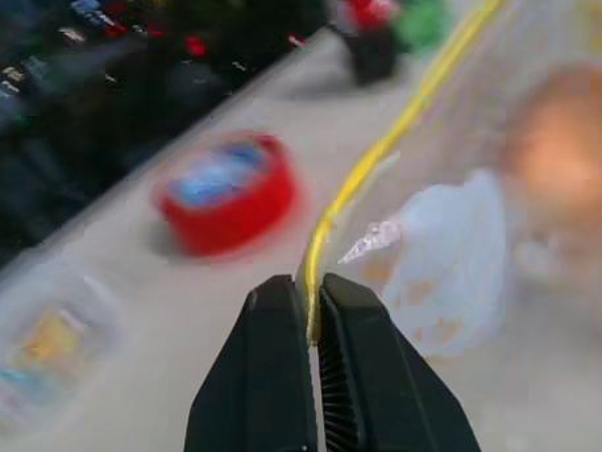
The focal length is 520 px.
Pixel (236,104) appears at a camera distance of 62 cm.
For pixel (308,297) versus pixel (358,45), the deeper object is pixel (358,45).
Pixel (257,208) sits 36 cm from the camera.
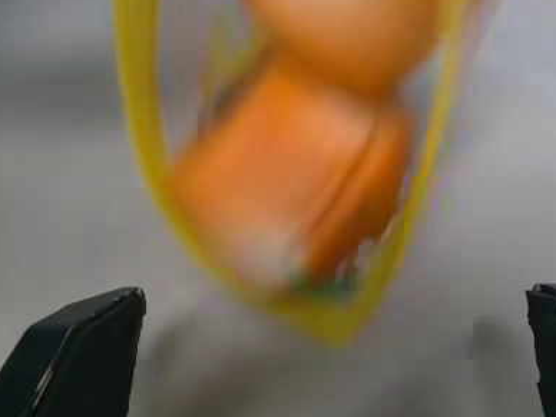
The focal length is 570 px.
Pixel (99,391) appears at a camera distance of 8 cm.
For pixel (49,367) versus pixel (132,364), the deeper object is pixel (132,364).
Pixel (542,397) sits 9 cm from the camera.
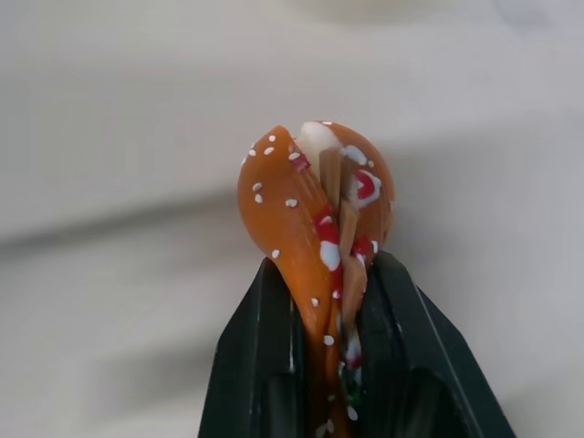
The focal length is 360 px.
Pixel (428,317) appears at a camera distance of 6 cm.
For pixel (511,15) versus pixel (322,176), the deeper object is pixel (511,15).
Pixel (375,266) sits 8 cm from the camera.
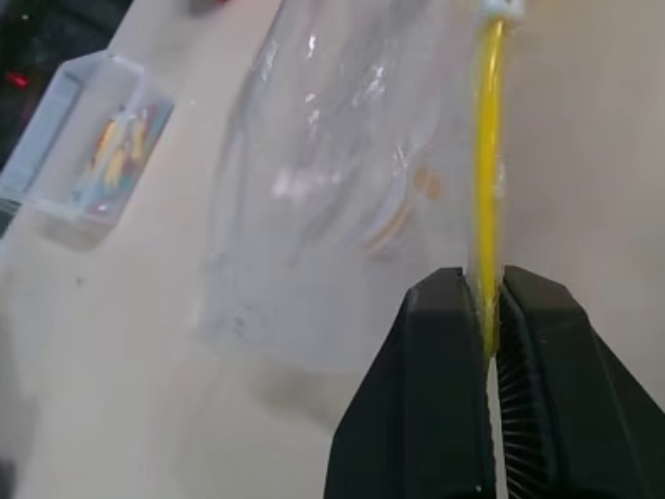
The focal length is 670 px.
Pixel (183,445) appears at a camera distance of 25 cm.
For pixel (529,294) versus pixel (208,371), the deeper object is pixel (208,371).
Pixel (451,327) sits 7 cm from the camera.
